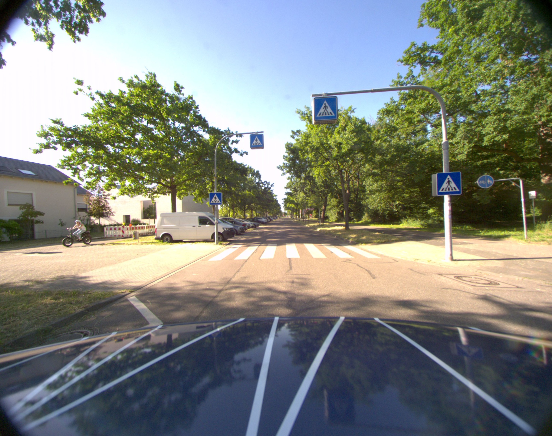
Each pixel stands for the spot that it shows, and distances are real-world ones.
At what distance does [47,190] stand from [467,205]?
4467cm

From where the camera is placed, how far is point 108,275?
20.3ft

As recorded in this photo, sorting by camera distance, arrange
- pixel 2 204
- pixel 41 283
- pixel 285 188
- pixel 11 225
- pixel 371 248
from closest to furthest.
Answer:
pixel 41 283 → pixel 371 248 → pixel 11 225 → pixel 2 204 → pixel 285 188

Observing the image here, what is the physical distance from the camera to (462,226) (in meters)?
15.8

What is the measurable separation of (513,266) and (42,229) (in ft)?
126

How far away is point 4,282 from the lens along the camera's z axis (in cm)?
578

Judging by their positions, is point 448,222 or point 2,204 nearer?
point 448,222

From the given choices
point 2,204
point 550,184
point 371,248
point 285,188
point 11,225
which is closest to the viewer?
point 371,248

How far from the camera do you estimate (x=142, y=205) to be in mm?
45165

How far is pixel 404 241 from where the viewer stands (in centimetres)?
1094

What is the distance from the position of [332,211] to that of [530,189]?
31.1 metres

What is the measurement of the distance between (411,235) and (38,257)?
2144 centimetres

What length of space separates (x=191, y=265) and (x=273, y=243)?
5962 millimetres

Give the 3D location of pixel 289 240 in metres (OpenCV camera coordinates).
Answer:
(0.84, 1.42, 13.63)

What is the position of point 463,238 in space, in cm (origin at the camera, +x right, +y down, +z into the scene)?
(1061, 104, 1101)

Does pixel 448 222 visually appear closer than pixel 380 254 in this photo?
No

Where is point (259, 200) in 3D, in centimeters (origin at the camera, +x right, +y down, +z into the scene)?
(-463, -508, 5073)

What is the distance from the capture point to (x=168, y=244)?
503 inches

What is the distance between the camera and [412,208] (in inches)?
1247

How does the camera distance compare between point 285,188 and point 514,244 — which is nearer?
point 514,244

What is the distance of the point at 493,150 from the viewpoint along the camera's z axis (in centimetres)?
1564

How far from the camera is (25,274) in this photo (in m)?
6.49

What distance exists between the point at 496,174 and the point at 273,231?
60.7ft
